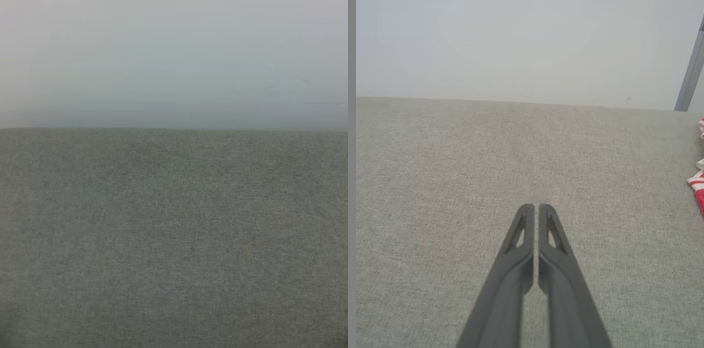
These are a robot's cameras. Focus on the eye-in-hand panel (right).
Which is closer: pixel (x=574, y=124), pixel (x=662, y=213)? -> Pixel (x=662, y=213) sits closer.
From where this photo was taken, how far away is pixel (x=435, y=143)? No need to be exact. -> Maybe 309 millimetres.
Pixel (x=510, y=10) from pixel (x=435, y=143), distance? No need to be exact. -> I get 349 millimetres.
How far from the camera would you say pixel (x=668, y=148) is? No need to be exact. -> 308 millimetres from the camera.
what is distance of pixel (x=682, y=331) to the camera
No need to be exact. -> The camera is 159 millimetres from pixel (x=682, y=331).
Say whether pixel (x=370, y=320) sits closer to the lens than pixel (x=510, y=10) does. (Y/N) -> Y
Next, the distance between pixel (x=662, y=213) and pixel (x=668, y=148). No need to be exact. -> Approximately 112 millimetres.
